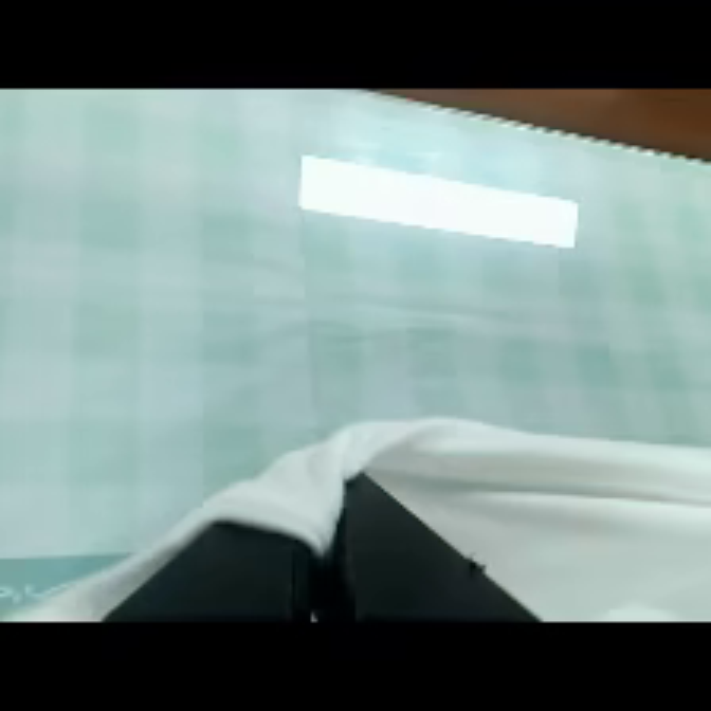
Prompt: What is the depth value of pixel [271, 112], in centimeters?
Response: about 58.1cm

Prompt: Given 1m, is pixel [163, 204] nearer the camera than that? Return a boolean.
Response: true

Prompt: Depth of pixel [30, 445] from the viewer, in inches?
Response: about 17.0in

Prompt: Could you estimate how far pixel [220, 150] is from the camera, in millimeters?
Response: about 553mm

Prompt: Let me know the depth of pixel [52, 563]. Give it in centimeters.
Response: about 41.6cm

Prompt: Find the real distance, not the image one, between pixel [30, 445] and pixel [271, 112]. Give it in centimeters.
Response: about 30.8cm

